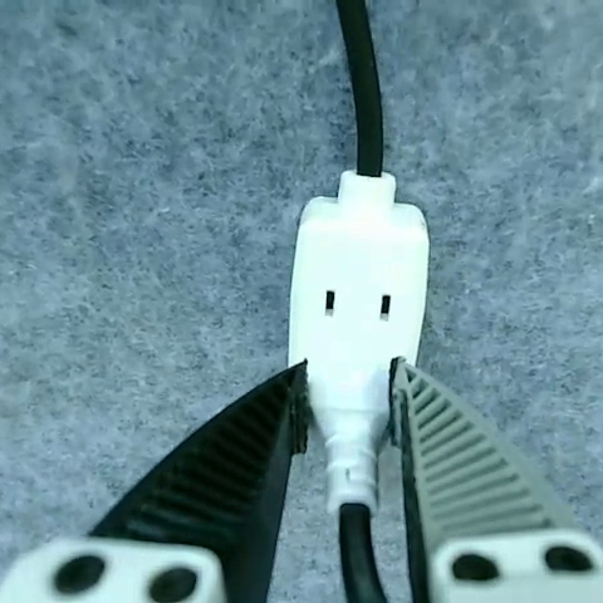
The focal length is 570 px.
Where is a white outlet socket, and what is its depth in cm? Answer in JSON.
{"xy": [361, 269], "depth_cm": 12.2}
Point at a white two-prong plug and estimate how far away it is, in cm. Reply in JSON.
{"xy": [351, 440], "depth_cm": 12.3}
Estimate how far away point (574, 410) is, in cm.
14.8
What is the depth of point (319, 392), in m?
0.131
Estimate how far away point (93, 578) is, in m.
0.072
